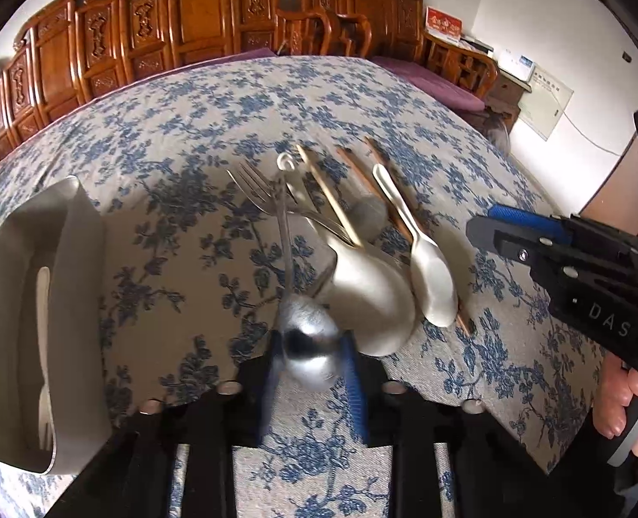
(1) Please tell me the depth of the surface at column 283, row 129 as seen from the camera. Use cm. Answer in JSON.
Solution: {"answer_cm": 26.9}
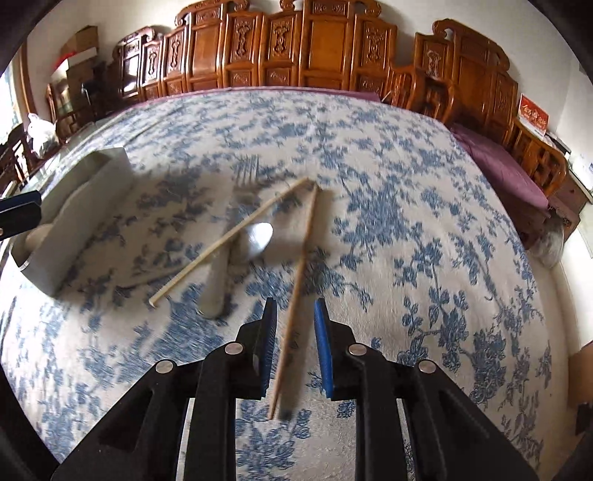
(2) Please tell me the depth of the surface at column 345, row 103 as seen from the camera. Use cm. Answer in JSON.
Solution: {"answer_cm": 45.1}
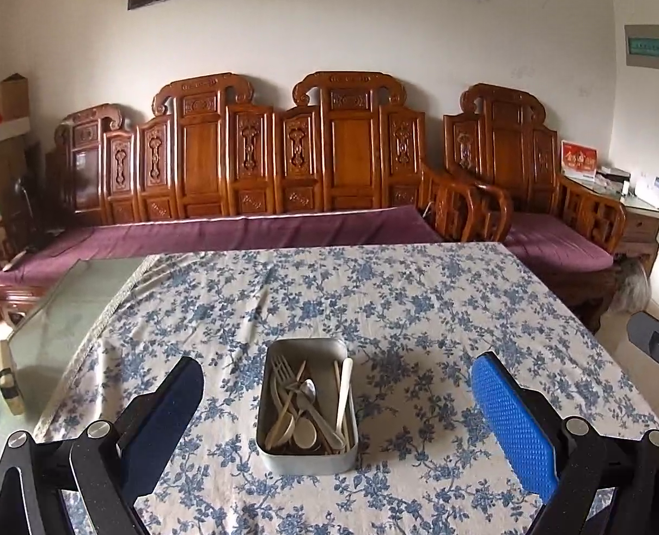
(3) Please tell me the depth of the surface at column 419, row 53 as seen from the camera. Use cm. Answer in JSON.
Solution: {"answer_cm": 132.5}
